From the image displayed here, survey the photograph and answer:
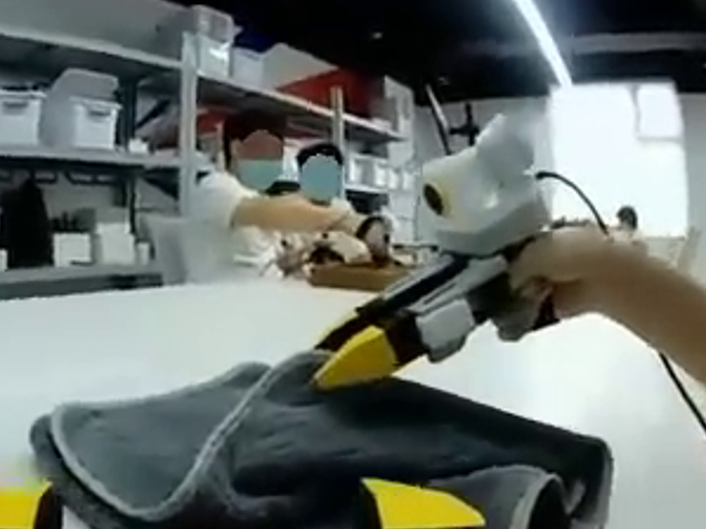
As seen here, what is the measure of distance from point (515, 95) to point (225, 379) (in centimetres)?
646.8

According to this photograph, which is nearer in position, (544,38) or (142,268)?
(142,268)

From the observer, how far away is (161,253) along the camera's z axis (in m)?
1.753

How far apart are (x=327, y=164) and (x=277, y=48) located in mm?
2549

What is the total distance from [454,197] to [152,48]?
3.279m

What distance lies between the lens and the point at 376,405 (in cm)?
32.2

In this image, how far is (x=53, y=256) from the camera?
2.213 meters

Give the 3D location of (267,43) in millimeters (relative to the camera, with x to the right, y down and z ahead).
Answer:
(-672, -1993, 4176)

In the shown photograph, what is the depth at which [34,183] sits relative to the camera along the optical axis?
2.158 m

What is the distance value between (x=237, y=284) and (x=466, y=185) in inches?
43.62

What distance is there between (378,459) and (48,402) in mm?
311

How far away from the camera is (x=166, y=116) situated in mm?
3056

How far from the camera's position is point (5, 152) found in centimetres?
166.8

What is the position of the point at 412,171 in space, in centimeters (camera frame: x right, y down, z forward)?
(65.5, -97.3, 526.7)

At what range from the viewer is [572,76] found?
5400 millimetres

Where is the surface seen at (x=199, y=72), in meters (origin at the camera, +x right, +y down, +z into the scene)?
(-0.833, -1.121, 2.639)

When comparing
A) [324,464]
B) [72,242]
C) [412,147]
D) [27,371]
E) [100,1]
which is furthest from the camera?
[412,147]

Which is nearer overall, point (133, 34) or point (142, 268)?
point (142, 268)

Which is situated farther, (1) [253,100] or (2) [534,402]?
(1) [253,100]

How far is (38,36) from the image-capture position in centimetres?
176.8

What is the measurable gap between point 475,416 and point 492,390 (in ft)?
0.754

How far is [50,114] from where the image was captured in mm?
1952

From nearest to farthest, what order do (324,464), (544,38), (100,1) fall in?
(324,464) → (100,1) → (544,38)
